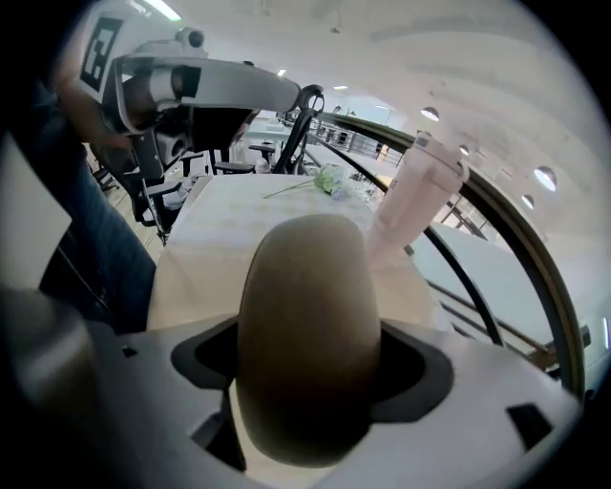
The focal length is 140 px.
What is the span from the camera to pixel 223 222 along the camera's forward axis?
0.317m

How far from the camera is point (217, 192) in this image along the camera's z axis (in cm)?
38.3

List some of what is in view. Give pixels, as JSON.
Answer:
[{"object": "case", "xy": [305, 335]}]

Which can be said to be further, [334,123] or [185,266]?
[334,123]

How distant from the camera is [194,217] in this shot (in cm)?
30.2

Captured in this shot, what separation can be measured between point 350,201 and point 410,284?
34.9 cm

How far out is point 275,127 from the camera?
1.199 meters

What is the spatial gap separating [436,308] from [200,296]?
20.71 inches

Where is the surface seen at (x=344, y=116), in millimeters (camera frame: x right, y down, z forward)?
(229, -814, 710)

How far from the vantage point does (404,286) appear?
0.311m

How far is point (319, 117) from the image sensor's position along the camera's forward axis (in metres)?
0.968

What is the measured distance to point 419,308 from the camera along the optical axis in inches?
10.77

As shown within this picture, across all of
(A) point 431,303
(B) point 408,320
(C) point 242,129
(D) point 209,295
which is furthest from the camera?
(A) point 431,303

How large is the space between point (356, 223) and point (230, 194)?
398mm

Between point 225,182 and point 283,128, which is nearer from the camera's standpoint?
point 225,182

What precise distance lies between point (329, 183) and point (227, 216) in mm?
341

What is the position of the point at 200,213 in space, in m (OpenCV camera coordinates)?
(-0.276, -0.085, 0.315)

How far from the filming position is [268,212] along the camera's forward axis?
0.376m
